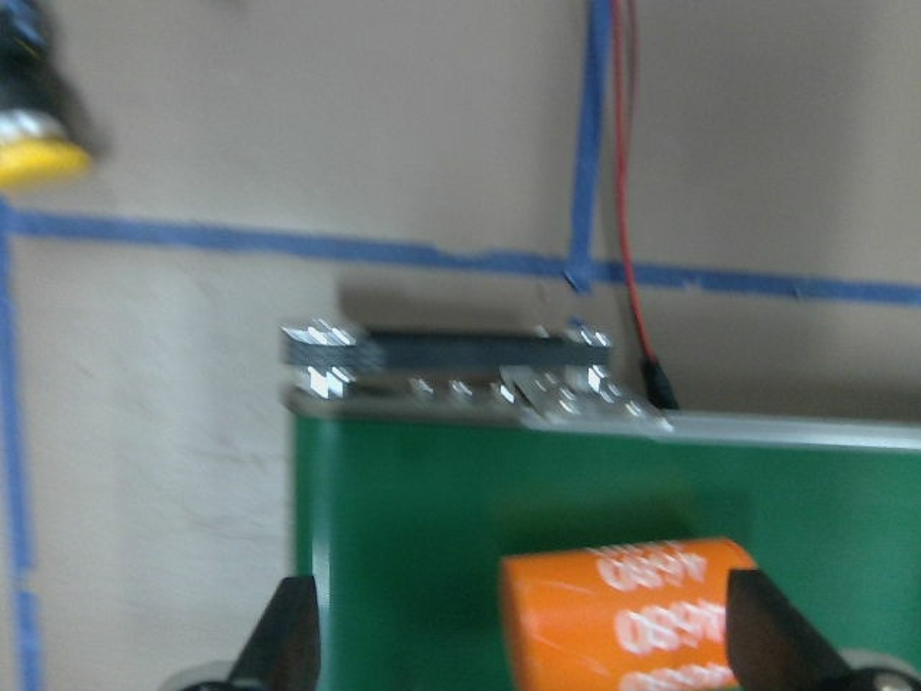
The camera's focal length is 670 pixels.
The distance from the camera to the orange cylinder near [628, 618] is 212 millimeters.
In the end effector frame, the vertical misalignment between the approach axis and the orange cylinder near [628, 618] is 34 millimeters down.
For the fingers to line up with the orange cylinder near [628, 618], the hand should shift 39 millimeters right.
